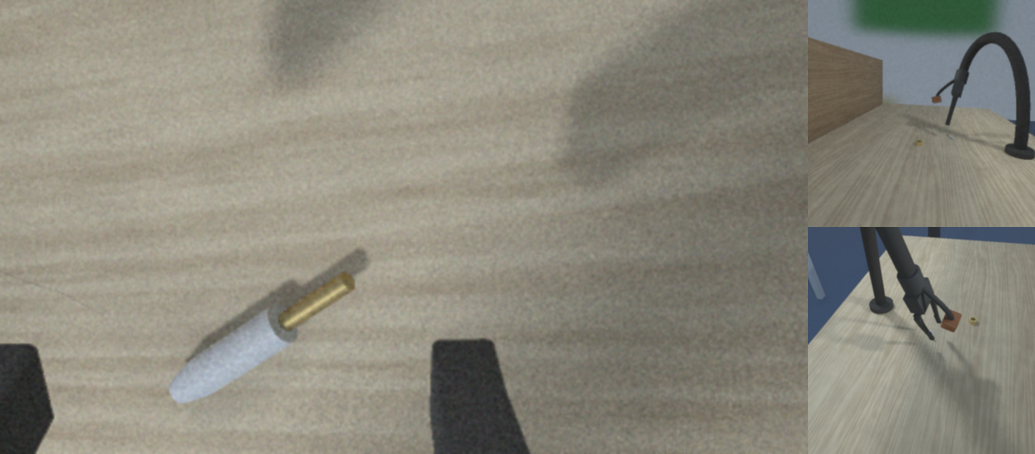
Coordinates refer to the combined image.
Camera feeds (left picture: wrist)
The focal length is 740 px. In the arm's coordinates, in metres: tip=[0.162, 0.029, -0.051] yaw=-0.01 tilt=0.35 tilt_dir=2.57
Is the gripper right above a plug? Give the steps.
Plug: at (254, 342)
Where the gripper would land: (345, 262)
Offset right in the picture ≈ -0.017 m
Offset up in the picture ≈ -0.015 m
Picture right, in the arm's axes = (cos(yaw), sin(yaw)) = (cos(-0.01), sin(-0.01)) = (1.000, -0.010)
Picture up, in the arm's axes = (-sin(yaw), cos(yaw)) = (0.010, 1.000)
Move = offset right × picture right + offset up × picture up = -0.017 × (1.000, -0.010) + (-0.015) × (0.010, 1.000) = (-0.017, -0.015) m
Goal = tip + move = (0.162, 0.029) + (-0.017, -0.015) = (0.145, 0.014) m
Distance to move = √((-0.017)² + (-0.015)²) = 0.023 m
Lined up (within 0.02 m)? 0.023 ≥ 0.02, so no
